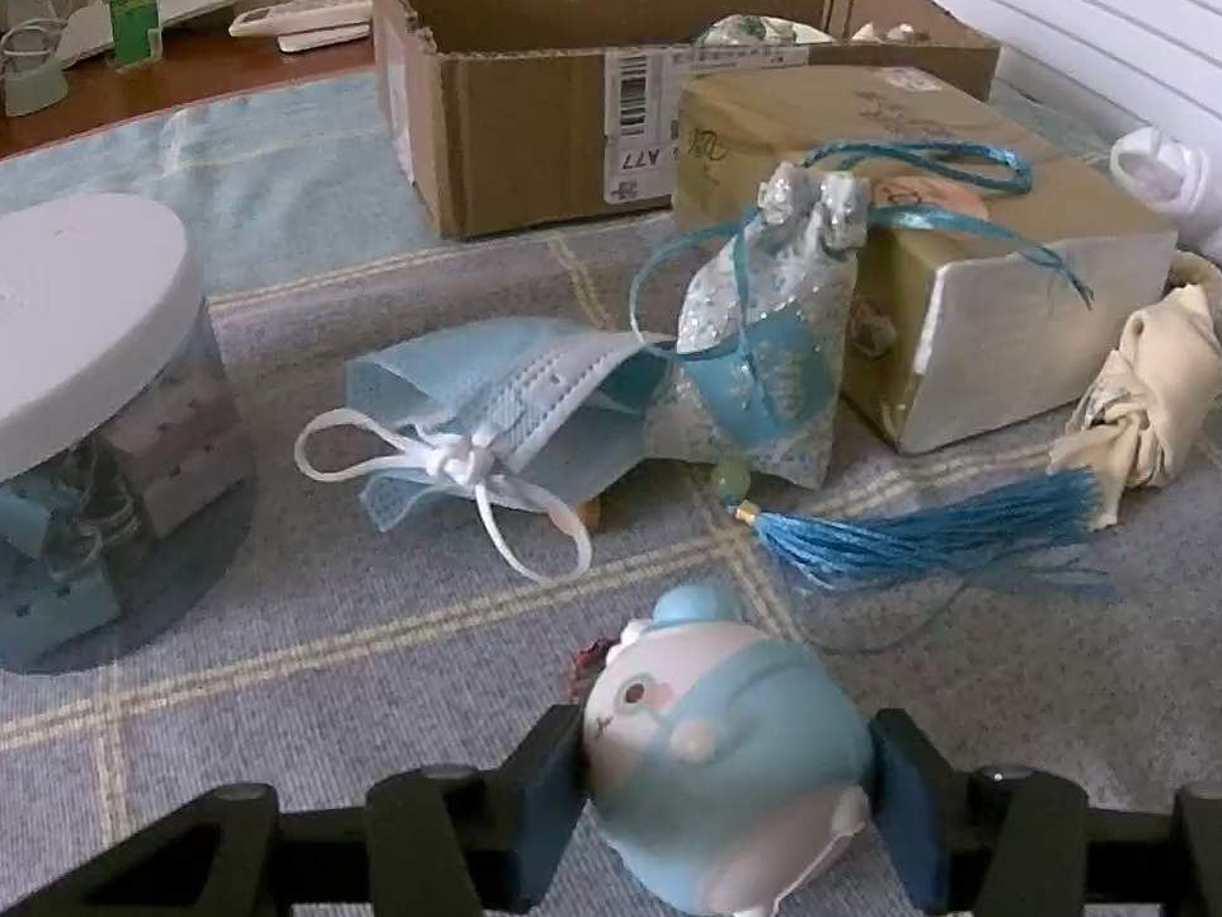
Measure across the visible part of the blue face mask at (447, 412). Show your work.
Physical size ≈ 6.6 cm
Endpoints: (345, 379), (625, 472)
Size in the image = √((625 − 345)² + (472 − 379)²) = 295 px
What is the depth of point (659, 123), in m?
0.305
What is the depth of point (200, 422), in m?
0.202
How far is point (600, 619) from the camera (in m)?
0.202
